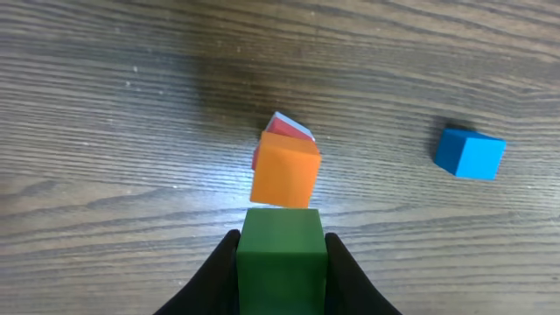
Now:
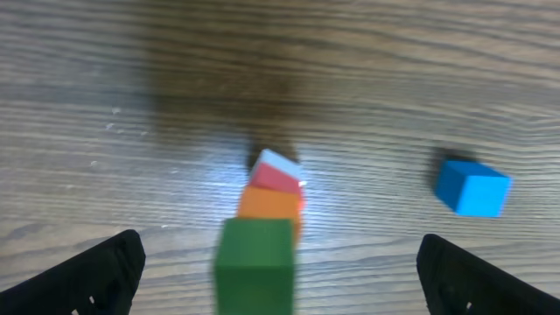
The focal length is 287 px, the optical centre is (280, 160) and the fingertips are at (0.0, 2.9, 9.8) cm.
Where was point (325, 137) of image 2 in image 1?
[333, 102]
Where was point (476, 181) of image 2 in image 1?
[474, 144]
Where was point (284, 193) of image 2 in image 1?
[303, 142]
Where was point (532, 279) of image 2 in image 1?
[521, 249]
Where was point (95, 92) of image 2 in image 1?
[117, 50]
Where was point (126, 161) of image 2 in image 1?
[143, 120]
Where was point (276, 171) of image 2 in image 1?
[288, 126]
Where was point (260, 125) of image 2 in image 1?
[273, 88]
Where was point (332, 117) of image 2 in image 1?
[341, 83]
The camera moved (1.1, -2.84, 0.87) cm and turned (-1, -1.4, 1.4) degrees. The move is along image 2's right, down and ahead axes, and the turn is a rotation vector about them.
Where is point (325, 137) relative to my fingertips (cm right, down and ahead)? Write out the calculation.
Match in image 1: (333, 102)
Lens distortion: small
Corrected for the turn = (333, 102) rotated by (1, 1.4, -1.4) degrees = (339, 95)
Disparity in y = 95 - 137 = -42 px
Pixels from centre = 95 - 160 = -65 px
Depth = (focal length * move down - pixels from centre * move ahead) / disparity = (287 * (-2.84) - (-65) * 0.87) / (-42) = (-815.08 - (-56.55)) / (-42) = -758.53 / (-42) = 18.1 cm
Right of the camera = (x - centre x) * depth / focal length = (325 - 280) * 18.1 / 287 = 2.8 cm
Down from the camera = (y - centre y) * depth / focal length = (137 - 160) * 18.1 / 287 = -1.5 cm
From the fingertips = (right, down, depth) - fingertips = (2.8, -1.5, 18.1) - (0.0, 2.9, 9.8) = (2.8, -4.4, 8.3) cm
Is that point where the fingertips would close? no
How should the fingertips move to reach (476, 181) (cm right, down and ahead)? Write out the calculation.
Match in image 1: (474, 144)
Lens distortion: small
Corrected for the turn = (474, 144) rotated by (1, 1.4, -1.4) degrees = (484, 134)
Disparity in y = 134 - 181 = -47 px
Pixels from centre = 134 - 160 = -26 px
Depth = (focal length * move down - pixels from centre * move ahead) / disparity = (287 * (-2.84) - (-26) * 0.87) / (-47) = (-815.08 - (-22.62)) / (-47) = -792.46 / (-47) = 16.9 cm
Right of the camera ~ 11.7 cm
Down from the camera ~ 1.3 cm
From the fingertips = (right, down, depth) - fingertips = (11.7, 1.3, 16.9) - (0.0, 2.9, 9.8) = (11.7, -1.6, 7.1) cm
Is that point where the fingertips would close? no
